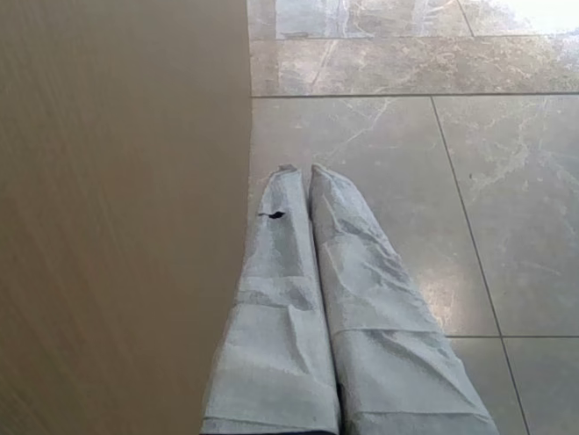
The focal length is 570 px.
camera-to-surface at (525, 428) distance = 0.79 m
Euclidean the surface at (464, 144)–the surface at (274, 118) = 0.40 m
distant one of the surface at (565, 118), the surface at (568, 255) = the surface at (565, 118)
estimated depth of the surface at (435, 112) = 1.26 m
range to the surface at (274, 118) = 1.24 m
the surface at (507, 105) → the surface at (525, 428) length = 0.74 m
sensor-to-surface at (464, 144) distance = 1.18 m
